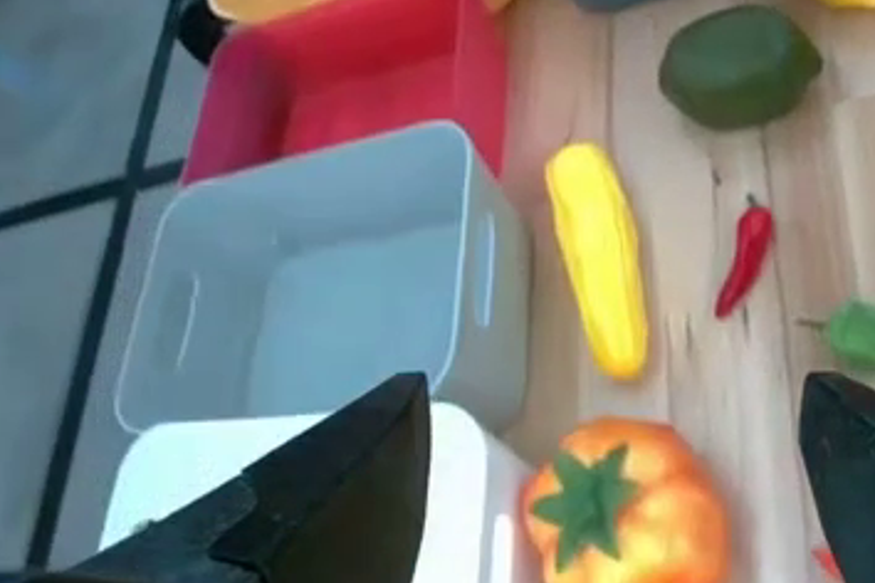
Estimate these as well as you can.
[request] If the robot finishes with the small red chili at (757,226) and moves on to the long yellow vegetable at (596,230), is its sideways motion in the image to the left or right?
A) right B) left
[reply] B
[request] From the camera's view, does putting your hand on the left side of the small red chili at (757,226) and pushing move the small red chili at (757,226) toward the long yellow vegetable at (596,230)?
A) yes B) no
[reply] B
